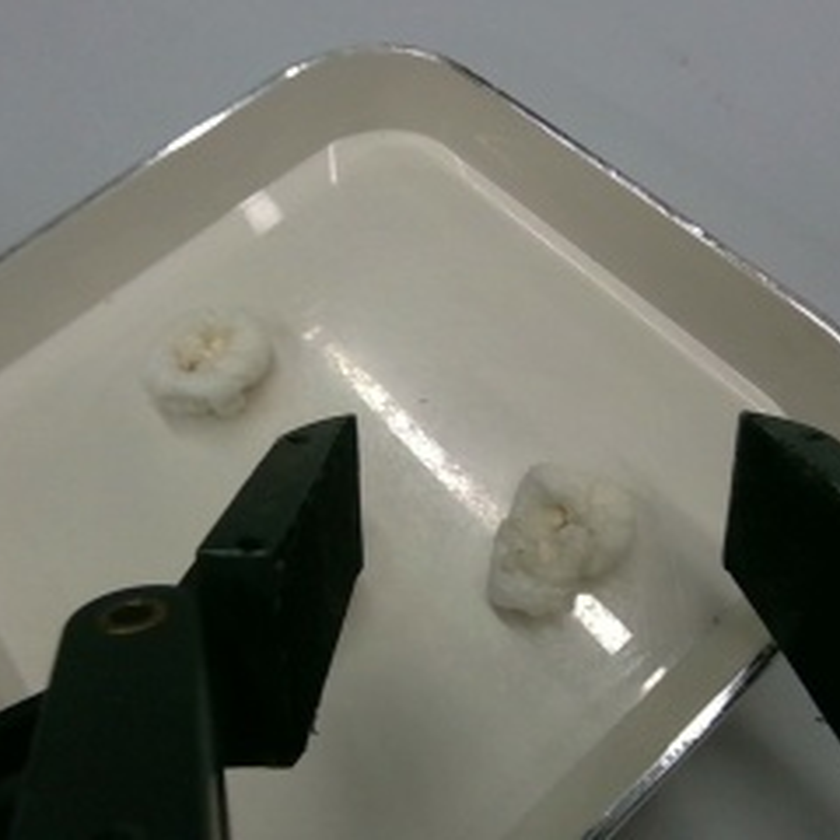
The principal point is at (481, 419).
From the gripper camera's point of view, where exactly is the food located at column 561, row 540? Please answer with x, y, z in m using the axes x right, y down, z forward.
(0.013, 0.020, 0.124)
